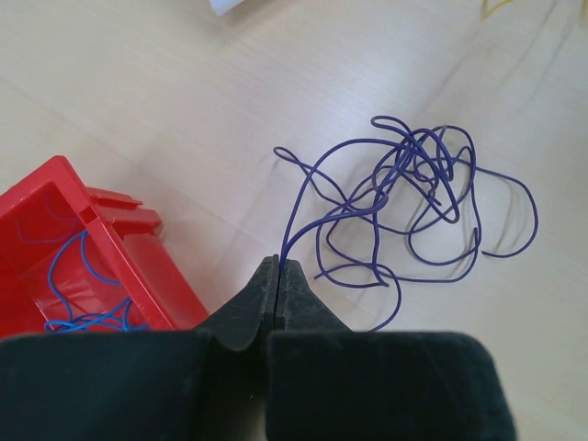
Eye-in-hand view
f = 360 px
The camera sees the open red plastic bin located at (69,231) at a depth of 237 mm.
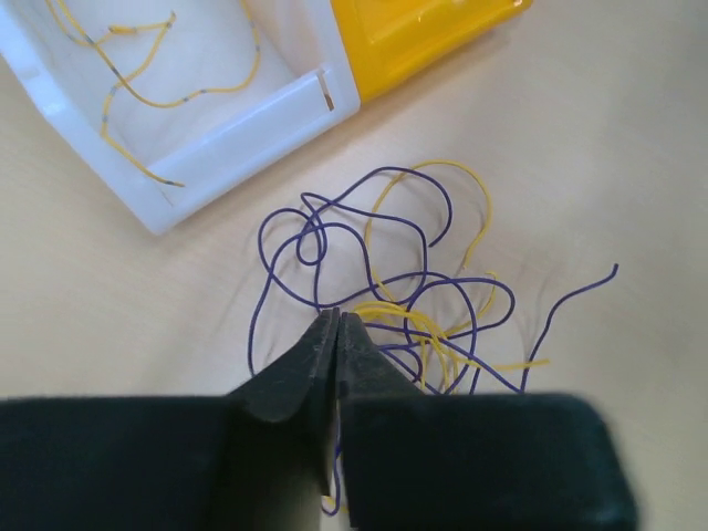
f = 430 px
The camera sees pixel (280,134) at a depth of 208 mm.
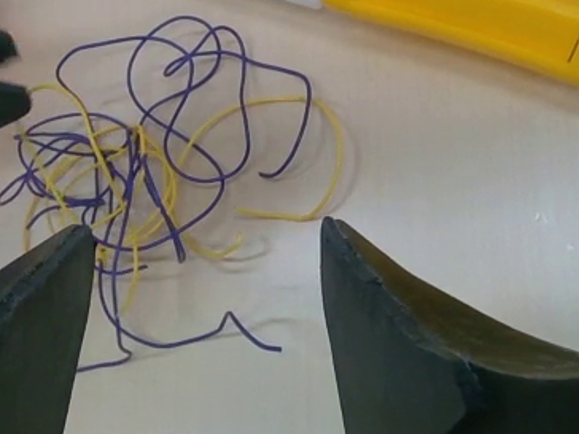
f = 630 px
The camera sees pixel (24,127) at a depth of 360 mm.
